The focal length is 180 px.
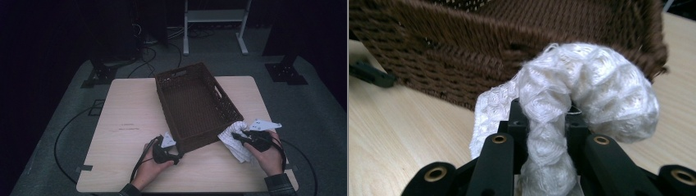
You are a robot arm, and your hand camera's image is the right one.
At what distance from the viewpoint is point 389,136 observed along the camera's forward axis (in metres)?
0.189

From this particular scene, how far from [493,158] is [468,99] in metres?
0.142

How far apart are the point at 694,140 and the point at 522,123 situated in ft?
0.708

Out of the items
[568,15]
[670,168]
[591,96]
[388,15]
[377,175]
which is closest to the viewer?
[670,168]

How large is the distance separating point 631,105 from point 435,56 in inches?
5.95

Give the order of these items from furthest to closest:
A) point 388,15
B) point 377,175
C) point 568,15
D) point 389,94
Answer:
1. point 568,15
2. point 389,94
3. point 377,175
4. point 388,15

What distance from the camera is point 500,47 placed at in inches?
4.39

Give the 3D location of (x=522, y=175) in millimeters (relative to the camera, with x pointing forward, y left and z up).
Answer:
(78, -1, -34)

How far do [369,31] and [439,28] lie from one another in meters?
0.093

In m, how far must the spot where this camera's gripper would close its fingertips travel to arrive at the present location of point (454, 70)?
0.093

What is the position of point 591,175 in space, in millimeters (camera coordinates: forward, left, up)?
(62, -25, -27)

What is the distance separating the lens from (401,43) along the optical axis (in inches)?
6.21

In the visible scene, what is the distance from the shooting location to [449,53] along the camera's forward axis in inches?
6.01

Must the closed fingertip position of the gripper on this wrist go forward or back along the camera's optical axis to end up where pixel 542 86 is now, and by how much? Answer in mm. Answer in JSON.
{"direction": "back", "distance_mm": 30}

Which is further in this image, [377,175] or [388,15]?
[377,175]

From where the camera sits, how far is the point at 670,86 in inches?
9.21

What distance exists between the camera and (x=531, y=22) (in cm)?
32.2

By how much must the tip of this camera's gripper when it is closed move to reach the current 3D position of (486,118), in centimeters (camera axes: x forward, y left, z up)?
(0.4, 3.2, -0.5)

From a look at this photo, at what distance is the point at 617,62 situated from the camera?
0.077 m

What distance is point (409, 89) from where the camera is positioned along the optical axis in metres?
0.229

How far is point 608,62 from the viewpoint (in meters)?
0.077

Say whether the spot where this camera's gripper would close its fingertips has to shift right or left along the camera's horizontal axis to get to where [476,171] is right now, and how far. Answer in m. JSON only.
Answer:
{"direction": "left", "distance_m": 0.023}

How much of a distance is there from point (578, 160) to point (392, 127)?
0.680 feet

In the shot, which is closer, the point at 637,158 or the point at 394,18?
the point at 394,18

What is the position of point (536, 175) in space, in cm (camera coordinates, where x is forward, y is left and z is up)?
(7.3, -0.6, -3.1)

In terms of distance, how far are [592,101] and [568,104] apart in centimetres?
1.1

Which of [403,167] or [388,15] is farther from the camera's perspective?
[403,167]
